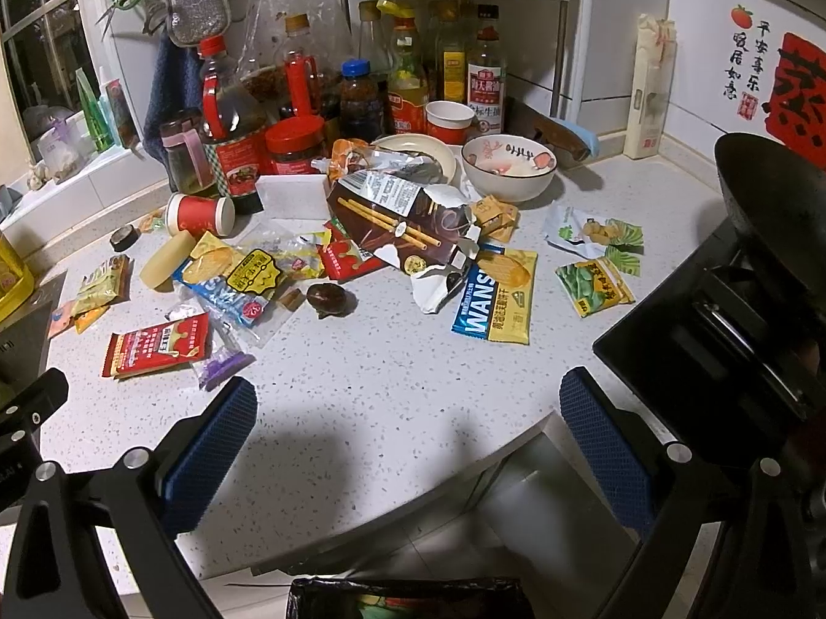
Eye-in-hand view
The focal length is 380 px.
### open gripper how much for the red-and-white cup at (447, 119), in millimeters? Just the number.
66

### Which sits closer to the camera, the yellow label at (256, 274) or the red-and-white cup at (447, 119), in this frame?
yellow label

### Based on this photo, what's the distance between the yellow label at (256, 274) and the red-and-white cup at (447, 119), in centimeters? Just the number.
33.6

